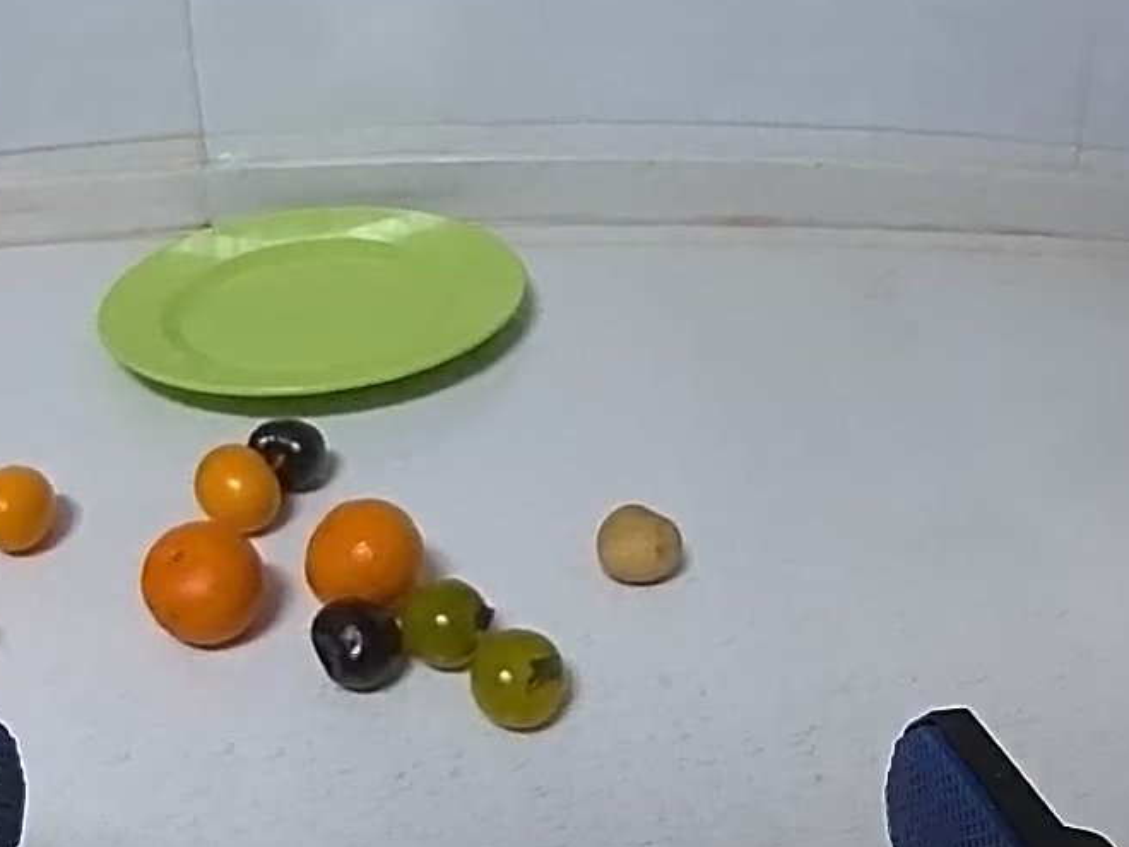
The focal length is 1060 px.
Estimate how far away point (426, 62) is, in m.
0.621
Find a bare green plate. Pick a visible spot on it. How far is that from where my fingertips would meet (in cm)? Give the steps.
Where the fingertips would meet: at (463, 690), depth ≈ 12.9 cm
Bare green plate: at (313, 305), depth ≈ 55.5 cm
Forward = object depth - fingertip depth = 55.5 - 12.9 = 42.6 cm
Right of the fingertips ≈ -7.6 cm
Down from the fingertips ≈ -8.6 cm
Total distance = sqrt(forward^2 + right^2 + down^2) = sqrt(42.6^2 + (-7.6)^2 + (-8.6)^2) = 44.1 cm
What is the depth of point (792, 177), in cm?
62.9
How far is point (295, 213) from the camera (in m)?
0.630
